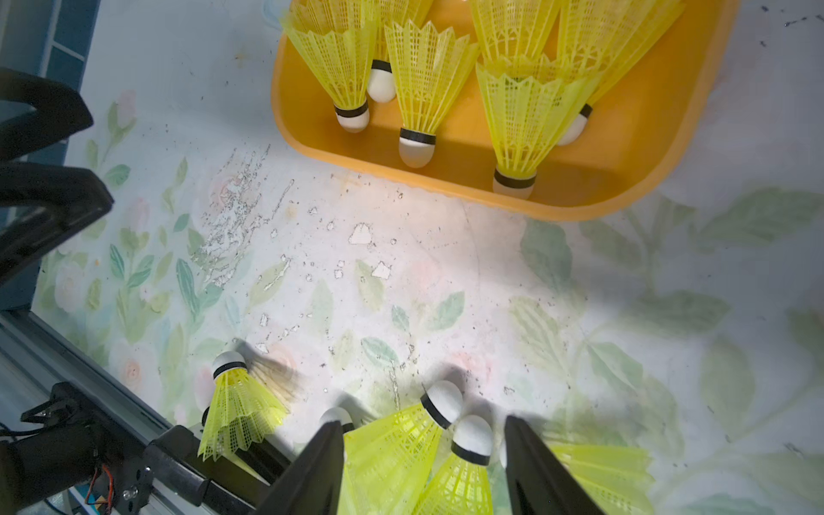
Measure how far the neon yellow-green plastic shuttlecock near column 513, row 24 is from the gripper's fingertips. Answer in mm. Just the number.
211

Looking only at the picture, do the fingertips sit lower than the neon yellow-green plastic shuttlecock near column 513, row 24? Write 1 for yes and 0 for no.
1

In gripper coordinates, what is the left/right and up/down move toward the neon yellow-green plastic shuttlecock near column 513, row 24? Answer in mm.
57 right and 132 up

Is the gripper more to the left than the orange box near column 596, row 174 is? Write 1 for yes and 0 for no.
1

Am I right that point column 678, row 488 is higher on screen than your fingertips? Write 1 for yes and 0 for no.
0

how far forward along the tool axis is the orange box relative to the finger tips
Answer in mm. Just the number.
137

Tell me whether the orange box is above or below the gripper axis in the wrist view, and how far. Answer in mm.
53 up

